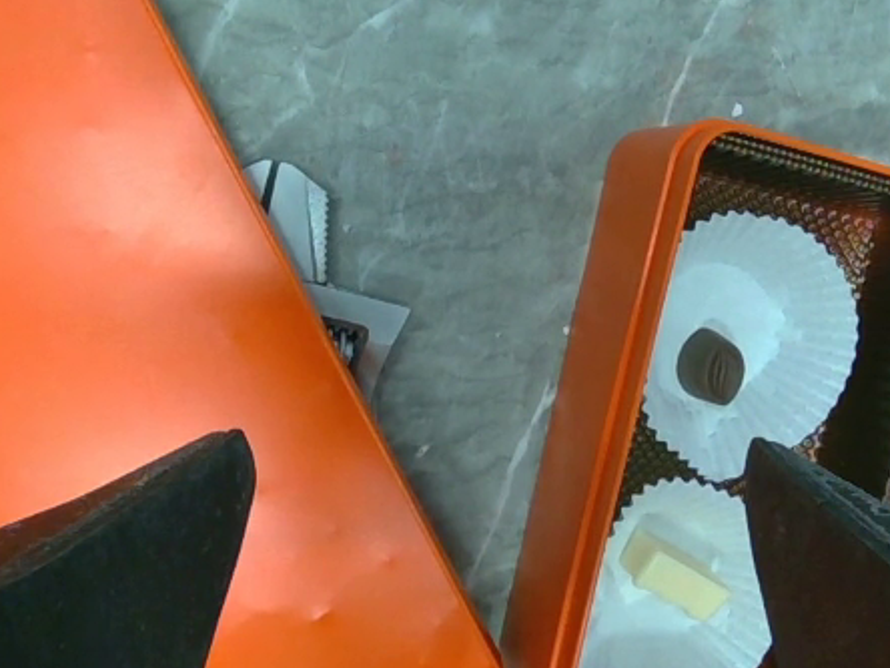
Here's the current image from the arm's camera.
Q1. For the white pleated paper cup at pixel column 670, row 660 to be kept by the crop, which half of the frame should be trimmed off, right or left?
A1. Left

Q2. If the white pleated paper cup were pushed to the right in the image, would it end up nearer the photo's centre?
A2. No

